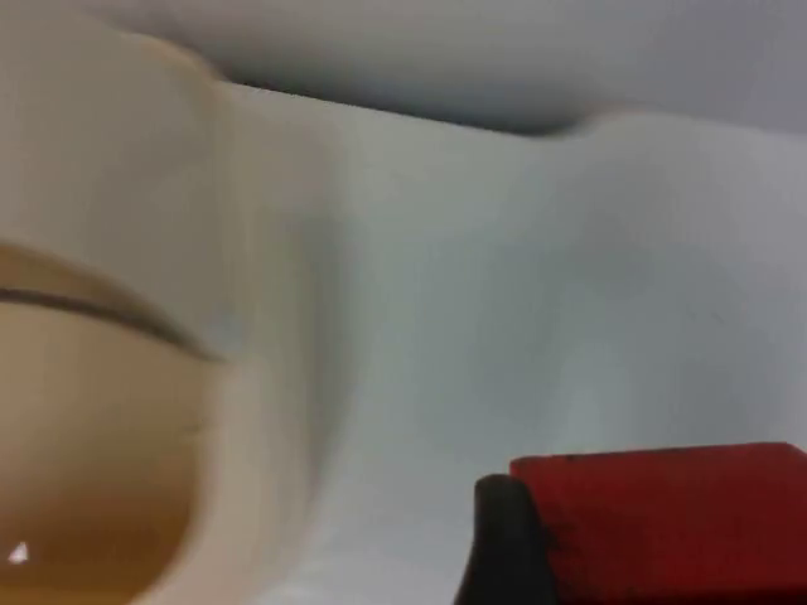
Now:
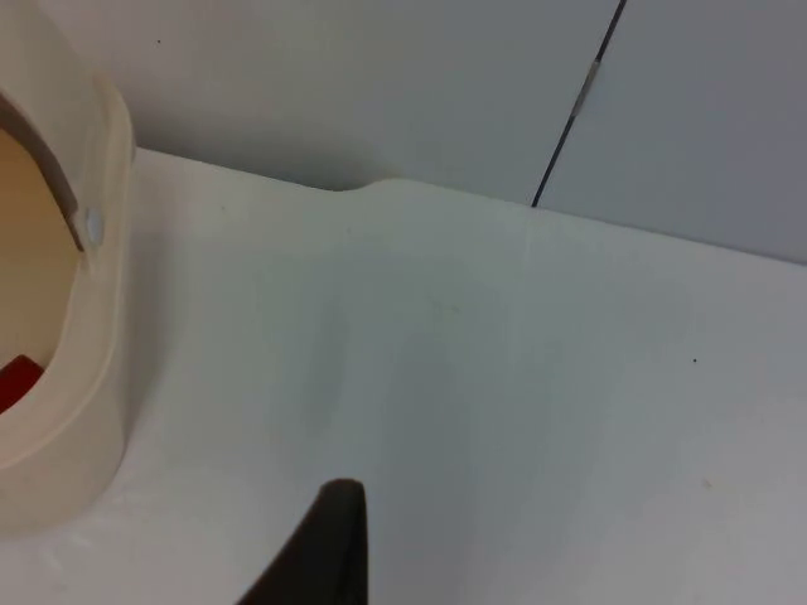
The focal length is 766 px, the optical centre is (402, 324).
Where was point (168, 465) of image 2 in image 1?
[380, 529]
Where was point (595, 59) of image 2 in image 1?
out of view
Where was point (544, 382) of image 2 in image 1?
out of view
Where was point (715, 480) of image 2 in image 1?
out of view
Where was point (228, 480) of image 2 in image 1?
[447, 556]
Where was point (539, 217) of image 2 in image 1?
out of view
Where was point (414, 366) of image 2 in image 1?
[686, 415]
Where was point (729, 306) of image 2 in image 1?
out of view
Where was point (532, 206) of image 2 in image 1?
out of view
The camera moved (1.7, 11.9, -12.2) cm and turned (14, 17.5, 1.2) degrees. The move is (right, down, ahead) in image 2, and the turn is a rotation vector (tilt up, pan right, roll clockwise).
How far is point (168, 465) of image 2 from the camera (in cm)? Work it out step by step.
Same point in image 1: (380, 529)
Lens distortion: small
With the camera's turn undone = (380, 529) rotated by (-14, -17.5, -1.2) degrees = (126, 773)
Shift in y = 773 - 465 = 308 px
Pixels from centre = 773 - 324 = 449 px
Depth = (focal length * move down - pixels from centre * move ahead) / shift = (766 * 11.9 - 449 * (-12.2)) / 308 = (9115.4 - (-5477.8)) / 308 = 14593.2 / 308 = 47.4 cm
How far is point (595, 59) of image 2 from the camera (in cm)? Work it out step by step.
Same point in image 1: out of view, so can't triangulate
Depth by eye ≈ 49.9 cm
